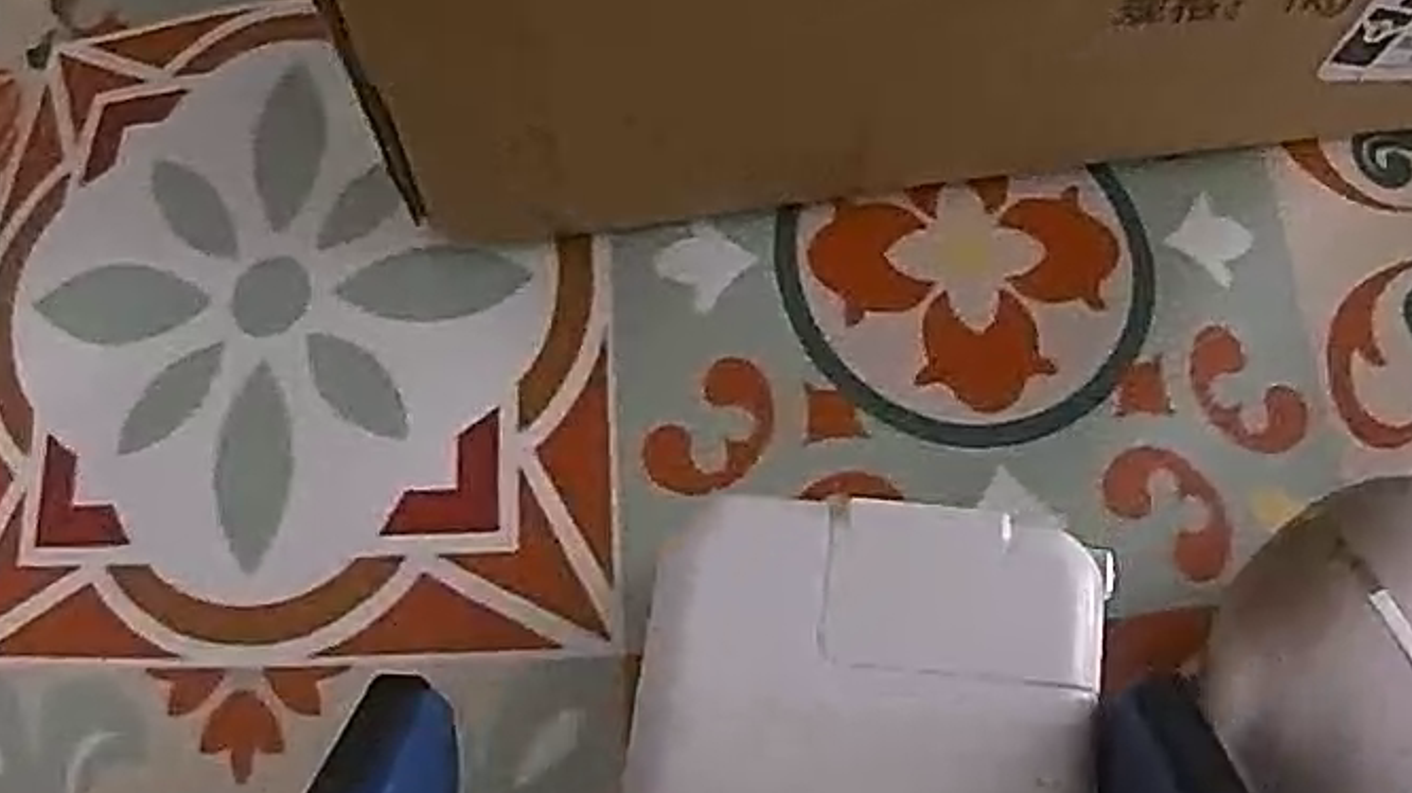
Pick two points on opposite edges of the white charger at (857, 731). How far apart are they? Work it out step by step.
Actual size ~ 3.9 cm
Edges: (632, 712), (1090, 751)
Size in the image = sqrt((1090 - 632)**2 + (751 - 712)**2) = 460 px
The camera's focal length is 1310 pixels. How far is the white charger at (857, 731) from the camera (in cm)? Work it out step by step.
Distance = focal length * actual size / size in the image = 1310 * 3.9 / 460 = 11.1 cm
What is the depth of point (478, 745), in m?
0.141
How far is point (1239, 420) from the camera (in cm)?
16.0
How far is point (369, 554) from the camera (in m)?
0.150
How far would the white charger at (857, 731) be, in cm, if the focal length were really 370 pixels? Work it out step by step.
Distance = focal length * actual size / size in the image = 370 * 3.9 / 460 = 3.1 cm
